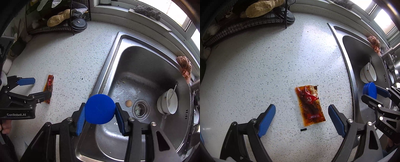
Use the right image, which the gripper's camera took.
Query: What distance separates point 266,99 from the camera? Answer in centimetres. Leave out the unit.
Result: 12
Query: If you measured from the camera, would point 263,33 or point 239,113 be closer?
Result: point 239,113
Query: Tell me: point 347,28 or point 307,65, which is nearer the camera?
Result: point 307,65
Query: Point 354,96 is how far from point 263,33? Answer in centimetres. Leave out the unit.
Result: 28
Query: Please report the distance between the lens and point 272,70. Answer in centimetres. Leave out the unit.
Result: 13
Query: What's the camera depth reading for point 354,96? Answer in centimetres. Leave out the unit.
Result: 14
